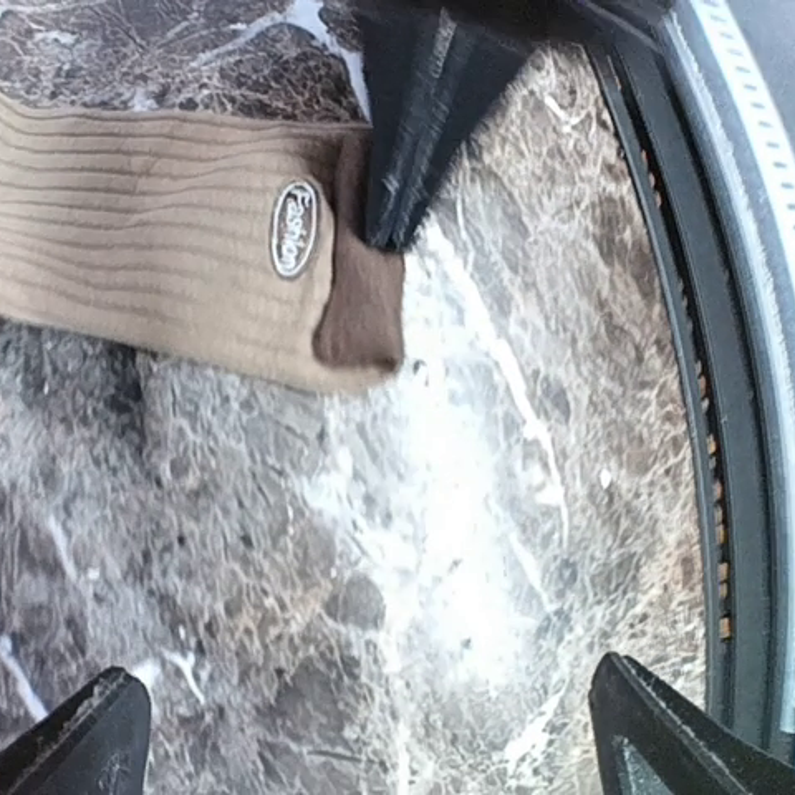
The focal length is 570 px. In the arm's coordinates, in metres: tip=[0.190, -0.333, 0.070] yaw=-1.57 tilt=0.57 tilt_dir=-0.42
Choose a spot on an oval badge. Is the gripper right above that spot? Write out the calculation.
Oval badge: at (293, 236)
Spot straight below the gripper: (318, 617)
Gap right in the picture ≈ -0.005 m
Gap up in the picture ≈ 0.106 m
Picture right, in the arm's axes = (cos(yaw), sin(yaw)) = (cos(-1.57), sin(-1.57)) = (0.001, -1.000)
Picture up, in the arm's axes = (-sin(yaw), cos(yaw)) = (1.000, 0.001)
Move = gap right × picture right + gap up × picture up = -0.005 × (0.001, -1.000) + 0.106 × (1.000, 0.001) = (0.106, 0.005) m
Target = tip + move = (0.190, -0.333) + (0.106, 0.005) = (0.296, -0.328) m
Length of the move = √(0.106² + 0.005²) = 0.106 m
Lined up (within 0.02 m)? 0.106 ≥ 0.02, so no
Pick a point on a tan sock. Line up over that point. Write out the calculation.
Tan sock: at (191, 236)
Spot straight below the gripper: (318, 617)
Gap right in the picture ≈ -0.034 m
Gap up in the picture ≈ 0.105 m
Picture right, in the arm's axes = (cos(yaw), sin(yaw)) = (cos(-1.57), sin(-1.57)) = (0.001, -1.000)
Picture up, in the arm's axes = (-sin(yaw), cos(yaw)) = (1.000, 0.001)
Move = gap right × picture right + gap up × picture up = -0.034 × (0.001, -1.000) + 0.105 × (1.000, 0.001) = (0.105, 0.034) m
Target = tip + move = (0.190, -0.333) + (0.105, 0.034) = (0.295, -0.299) m
Length of the move = √(0.105² + 0.034²) = 0.110 m
Lined up before moving (within 0.02 m)? 0.110 ≥ 0.02, so no
